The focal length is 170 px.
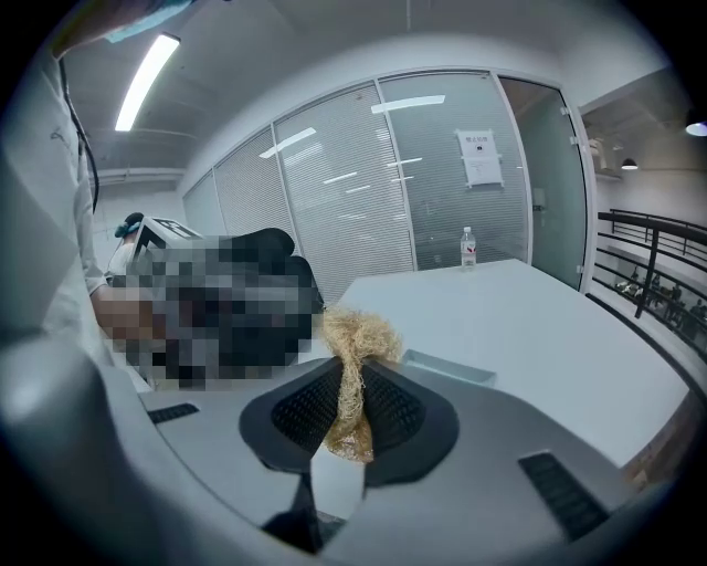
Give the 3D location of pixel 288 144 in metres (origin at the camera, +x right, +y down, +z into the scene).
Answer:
(-0.585, -1.172, 1.154)

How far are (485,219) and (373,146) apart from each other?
97.7cm

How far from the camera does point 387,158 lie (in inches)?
41.29

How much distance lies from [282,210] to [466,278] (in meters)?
1.493

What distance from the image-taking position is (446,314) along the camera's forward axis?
0.441 meters

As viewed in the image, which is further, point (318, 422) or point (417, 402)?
point (318, 422)

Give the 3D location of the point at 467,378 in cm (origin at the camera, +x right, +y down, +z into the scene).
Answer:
(20.1, 17.8, 24.6)

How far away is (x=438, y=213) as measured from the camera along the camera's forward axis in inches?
43.52

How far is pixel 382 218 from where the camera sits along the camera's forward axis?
120.7cm

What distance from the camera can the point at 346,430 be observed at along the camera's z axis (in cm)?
9.2

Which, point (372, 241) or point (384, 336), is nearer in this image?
point (384, 336)

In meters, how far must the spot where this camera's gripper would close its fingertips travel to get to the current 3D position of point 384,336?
0.030

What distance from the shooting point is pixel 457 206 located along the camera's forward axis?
1.047 metres

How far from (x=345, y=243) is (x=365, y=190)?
0.442 m

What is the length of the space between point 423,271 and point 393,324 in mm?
455

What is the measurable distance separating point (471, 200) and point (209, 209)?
9.037ft

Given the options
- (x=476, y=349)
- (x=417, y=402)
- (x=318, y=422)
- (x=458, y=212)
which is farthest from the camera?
(x=458, y=212)

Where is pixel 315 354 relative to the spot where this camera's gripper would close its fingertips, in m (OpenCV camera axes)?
(-0.094, 0.128, 0.279)

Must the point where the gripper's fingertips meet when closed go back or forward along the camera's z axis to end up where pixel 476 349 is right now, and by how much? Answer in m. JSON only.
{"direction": "forward", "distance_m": 0.189}

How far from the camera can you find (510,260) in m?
0.690

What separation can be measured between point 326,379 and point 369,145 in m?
1.422

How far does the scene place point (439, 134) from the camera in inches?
35.36

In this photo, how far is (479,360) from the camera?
10.55 inches

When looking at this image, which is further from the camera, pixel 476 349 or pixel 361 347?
pixel 476 349

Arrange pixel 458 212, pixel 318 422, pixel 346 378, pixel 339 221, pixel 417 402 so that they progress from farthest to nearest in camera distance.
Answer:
1. pixel 339 221
2. pixel 458 212
3. pixel 346 378
4. pixel 318 422
5. pixel 417 402

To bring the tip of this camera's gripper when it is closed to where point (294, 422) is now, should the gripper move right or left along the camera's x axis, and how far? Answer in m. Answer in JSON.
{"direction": "left", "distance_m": 0.023}

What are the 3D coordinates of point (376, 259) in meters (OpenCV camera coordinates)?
(0.155, -0.168, 1.325)
